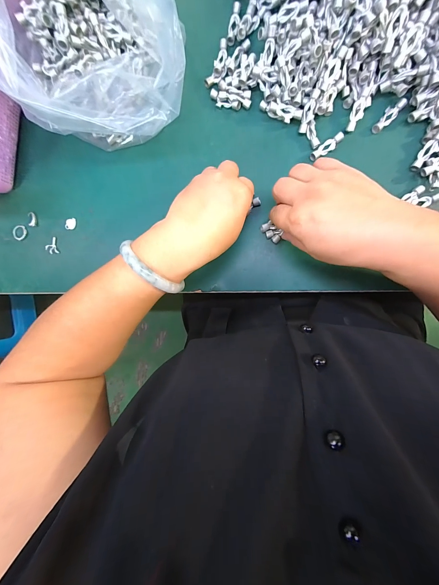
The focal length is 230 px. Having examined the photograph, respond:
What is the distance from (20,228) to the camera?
0.317m

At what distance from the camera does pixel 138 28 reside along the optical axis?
0.774ft

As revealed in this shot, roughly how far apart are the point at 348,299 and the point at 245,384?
0.222 meters

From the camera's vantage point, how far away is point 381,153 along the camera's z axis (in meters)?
0.249

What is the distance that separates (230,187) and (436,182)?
22.1cm

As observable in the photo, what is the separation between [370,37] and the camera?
219mm

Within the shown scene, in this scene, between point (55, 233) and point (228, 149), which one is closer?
point (228, 149)

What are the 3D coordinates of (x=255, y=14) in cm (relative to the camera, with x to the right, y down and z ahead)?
(4.1, -30.9, 25.4)

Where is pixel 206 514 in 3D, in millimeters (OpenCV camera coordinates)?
(-7, 120, 121)

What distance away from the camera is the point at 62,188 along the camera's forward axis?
30.8cm

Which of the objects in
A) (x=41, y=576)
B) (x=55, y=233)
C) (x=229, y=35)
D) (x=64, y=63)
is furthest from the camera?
(x=55, y=233)

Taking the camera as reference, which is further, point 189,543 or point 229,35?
point 229,35

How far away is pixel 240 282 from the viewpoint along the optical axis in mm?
282

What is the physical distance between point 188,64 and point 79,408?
389mm

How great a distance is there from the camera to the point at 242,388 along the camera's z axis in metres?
0.165

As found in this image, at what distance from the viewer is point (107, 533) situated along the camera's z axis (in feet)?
0.391

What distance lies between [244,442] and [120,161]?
13.28 inches

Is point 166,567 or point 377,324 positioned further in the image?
point 377,324

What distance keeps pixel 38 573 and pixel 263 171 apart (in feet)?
1.153

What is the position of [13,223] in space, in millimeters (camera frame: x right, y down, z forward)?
(-289, -97, 320)

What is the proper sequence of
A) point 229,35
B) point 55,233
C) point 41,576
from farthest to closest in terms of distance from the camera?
point 55,233
point 229,35
point 41,576

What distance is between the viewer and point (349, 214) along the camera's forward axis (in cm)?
17.4

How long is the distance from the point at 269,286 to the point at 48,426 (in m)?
0.243
